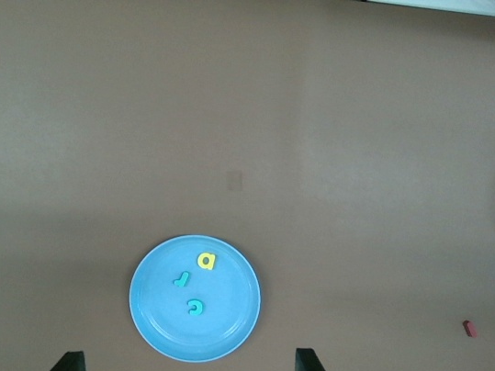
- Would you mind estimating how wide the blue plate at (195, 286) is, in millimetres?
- 197 mm
